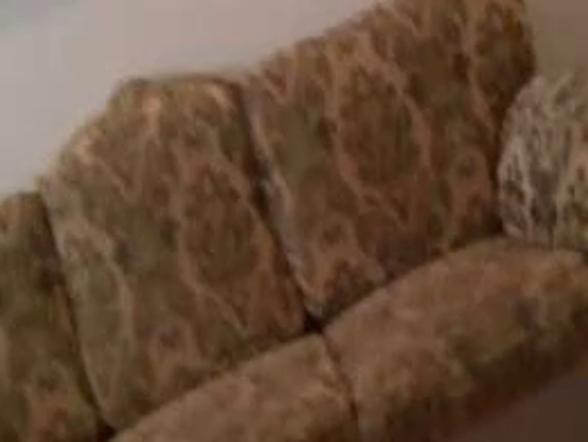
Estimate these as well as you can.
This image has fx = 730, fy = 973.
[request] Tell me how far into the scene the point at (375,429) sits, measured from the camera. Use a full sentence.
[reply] From the lens, the point at (375,429) is about 1.25 m away.
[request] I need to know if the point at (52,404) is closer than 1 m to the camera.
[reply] nope
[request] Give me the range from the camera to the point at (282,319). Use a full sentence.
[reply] Relative to the camera, the point at (282,319) sits at a depth of 1.83 m.
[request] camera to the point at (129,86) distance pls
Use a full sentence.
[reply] Looking through the camera, the point at (129,86) is about 2.08 m away.
